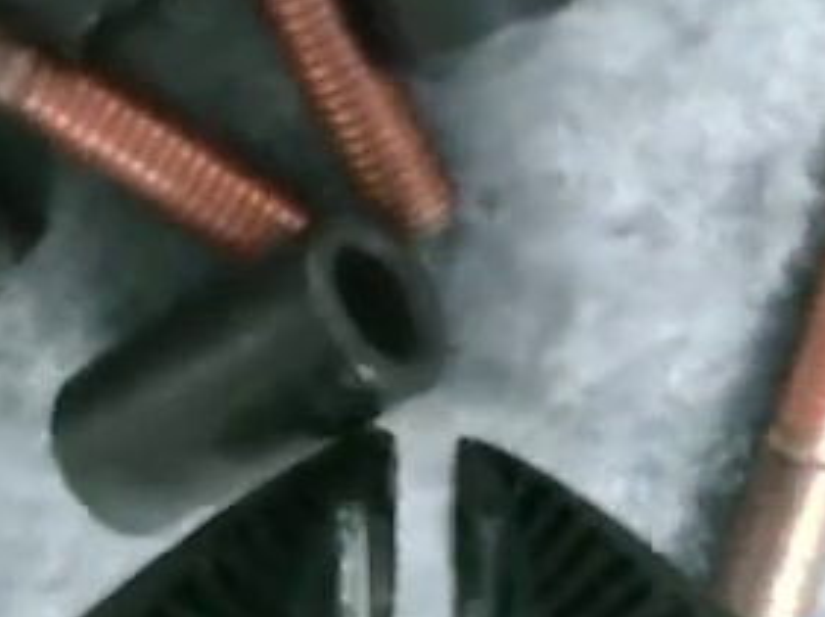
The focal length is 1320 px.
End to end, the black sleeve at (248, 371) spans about 3.7 centimeters.
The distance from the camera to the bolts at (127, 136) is 11.7 centimeters.
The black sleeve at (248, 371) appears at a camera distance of 11.1 centimeters.
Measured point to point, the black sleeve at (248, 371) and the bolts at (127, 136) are 2.4 centimeters apart.
